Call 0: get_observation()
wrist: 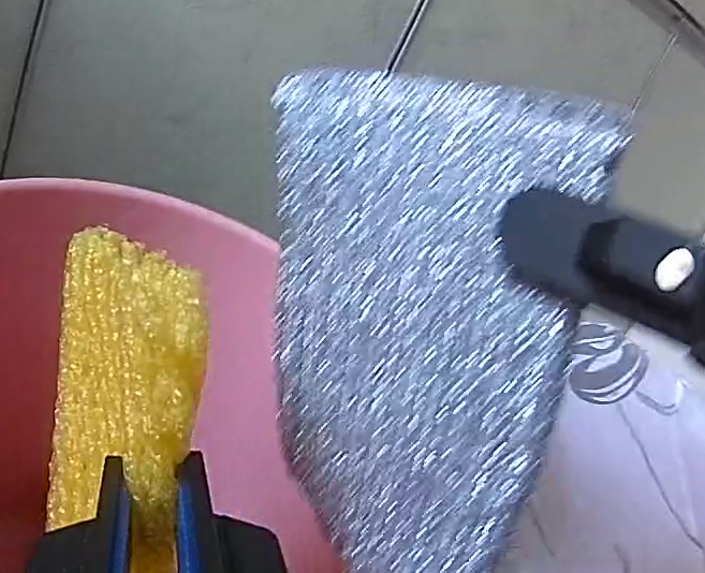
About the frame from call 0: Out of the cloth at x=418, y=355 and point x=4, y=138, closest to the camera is the cloth at x=418, y=355.
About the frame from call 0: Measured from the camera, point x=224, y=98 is 716 mm away.
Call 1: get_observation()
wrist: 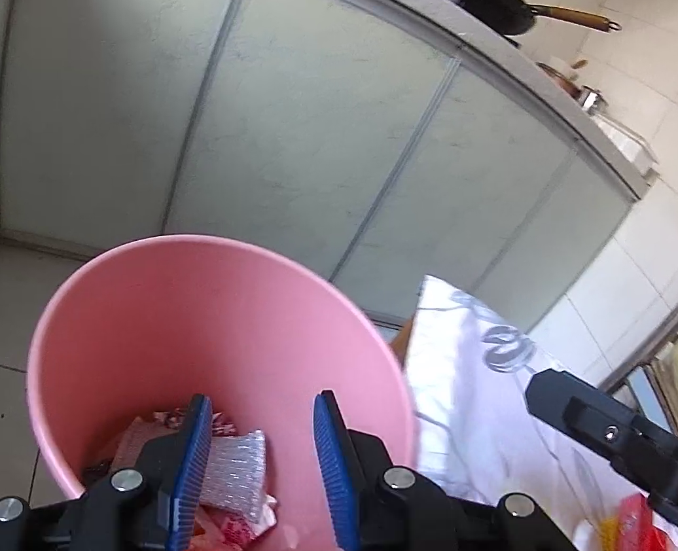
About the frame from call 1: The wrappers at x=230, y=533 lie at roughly 275 mm from the camera.
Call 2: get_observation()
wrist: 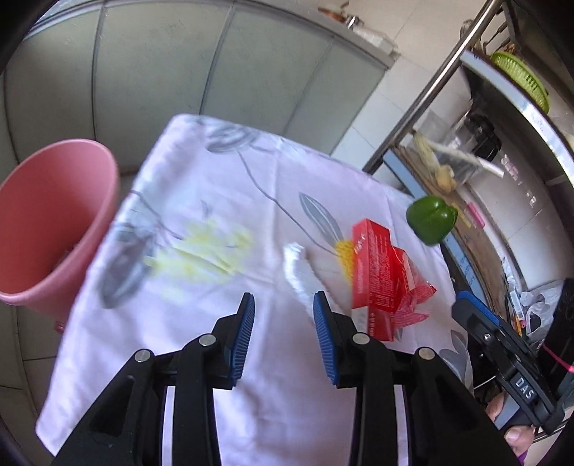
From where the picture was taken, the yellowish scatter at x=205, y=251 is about 189 mm away.
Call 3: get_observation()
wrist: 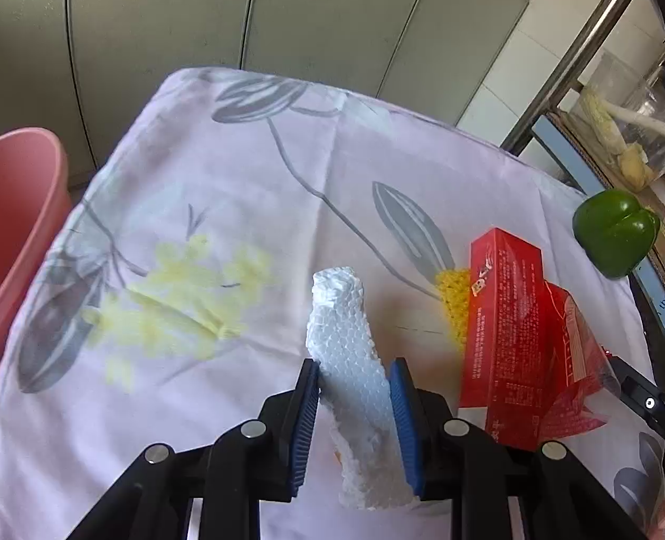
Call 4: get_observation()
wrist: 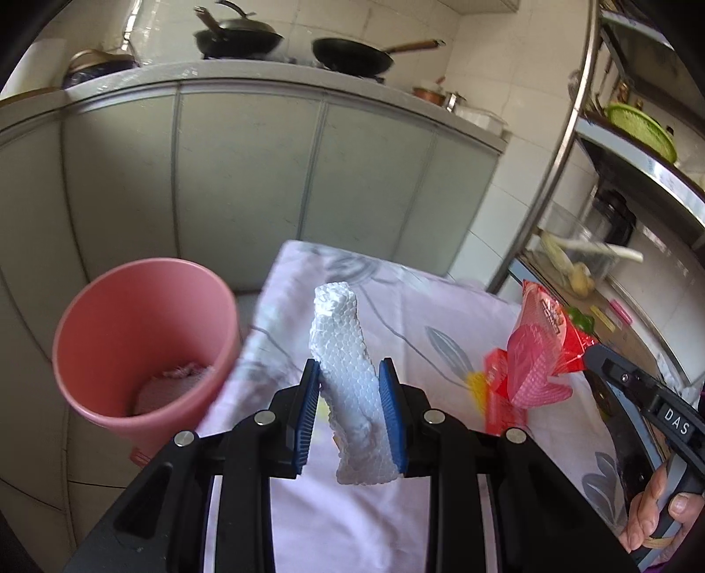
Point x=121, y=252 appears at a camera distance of 615 mm.
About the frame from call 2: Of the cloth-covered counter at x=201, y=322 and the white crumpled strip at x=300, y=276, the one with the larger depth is the white crumpled strip.
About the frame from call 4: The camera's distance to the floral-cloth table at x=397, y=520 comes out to 151 mm.
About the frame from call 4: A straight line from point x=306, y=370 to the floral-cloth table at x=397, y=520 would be 152 mm long.
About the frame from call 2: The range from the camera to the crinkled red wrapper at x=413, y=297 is 206 mm.
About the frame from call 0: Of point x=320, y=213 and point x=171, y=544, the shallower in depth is point x=171, y=544.
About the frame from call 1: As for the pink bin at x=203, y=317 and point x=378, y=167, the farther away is point x=378, y=167.
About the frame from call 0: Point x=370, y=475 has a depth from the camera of 165 mm.
